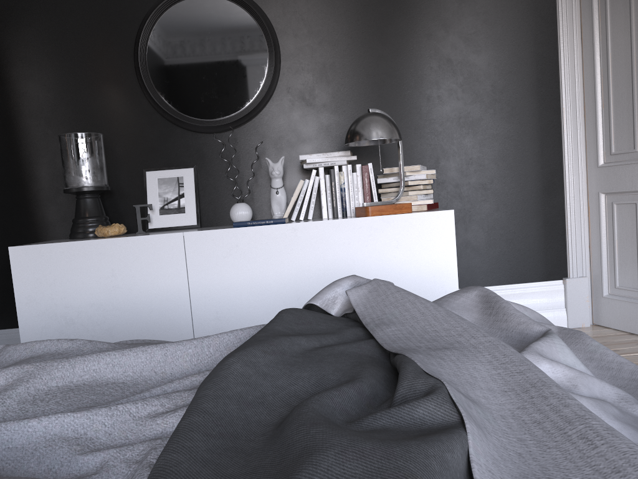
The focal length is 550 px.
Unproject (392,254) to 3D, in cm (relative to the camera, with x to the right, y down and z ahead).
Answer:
(40, 2, 302)

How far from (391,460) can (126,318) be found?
2757 millimetres

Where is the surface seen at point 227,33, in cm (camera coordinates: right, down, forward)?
(-58, -137, 349)

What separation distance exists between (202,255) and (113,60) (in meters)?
1.50

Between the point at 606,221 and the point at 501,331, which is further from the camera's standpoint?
the point at 606,221

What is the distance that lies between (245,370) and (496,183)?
316cm

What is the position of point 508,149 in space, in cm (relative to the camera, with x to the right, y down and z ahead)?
(125, -67, 366)

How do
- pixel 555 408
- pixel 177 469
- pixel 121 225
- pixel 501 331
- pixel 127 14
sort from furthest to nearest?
pixel 127 14
pixel 121 225
pixel 501 331
pixel 555 408
pixel 177 469

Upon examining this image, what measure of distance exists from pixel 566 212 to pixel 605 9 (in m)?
1.28

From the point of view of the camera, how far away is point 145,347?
3.66 ft

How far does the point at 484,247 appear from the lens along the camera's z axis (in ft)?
12.2

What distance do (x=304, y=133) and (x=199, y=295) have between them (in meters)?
1.29

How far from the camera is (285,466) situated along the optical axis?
523 mm

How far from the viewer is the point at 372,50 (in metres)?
3.57

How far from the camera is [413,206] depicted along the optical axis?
3.24 m

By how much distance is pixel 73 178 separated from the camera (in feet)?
10.7

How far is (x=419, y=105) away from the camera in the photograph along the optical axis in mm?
3607

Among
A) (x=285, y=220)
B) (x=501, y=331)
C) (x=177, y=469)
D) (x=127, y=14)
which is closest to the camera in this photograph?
(x=177, y=469)

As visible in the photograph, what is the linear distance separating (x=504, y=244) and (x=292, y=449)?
3411mm

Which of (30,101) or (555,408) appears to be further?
(30,101)

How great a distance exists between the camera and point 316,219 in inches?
128

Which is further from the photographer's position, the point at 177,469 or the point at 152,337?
the point at 152,337

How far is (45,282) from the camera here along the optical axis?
2955mm
